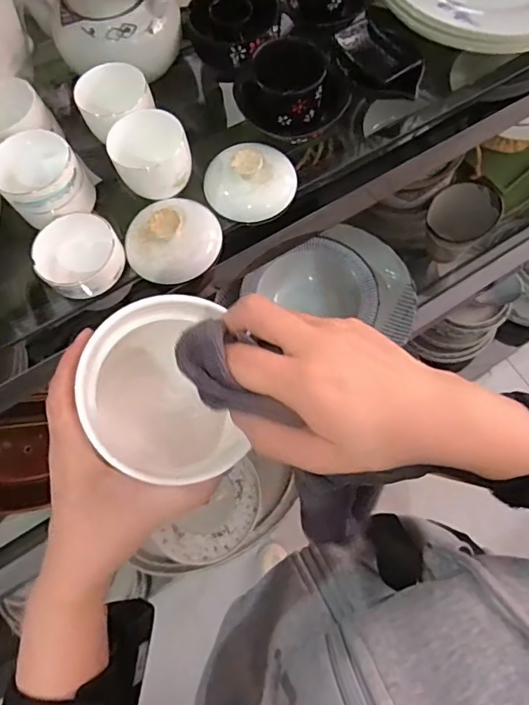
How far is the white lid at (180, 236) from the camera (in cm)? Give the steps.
Edges: (124, 240), (223, 240)
Physical size ~ 9.5 cm
Size in pixels = 223 - 124 = 99 px
Focal length ~ 510 px
Depth = focal length * physical size / size in pixels = 510 * 9.5 / 99 = 48.9 cm
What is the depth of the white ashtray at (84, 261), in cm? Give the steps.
Edges: (31, 256), (125, 256)
Physical size ~ 9.0 cm
Size in pixels = 125 - 31 = 94 px
Depth = focal length * physical size / size in pixels = 510 * 9.0 / 94 = 48.8 cm
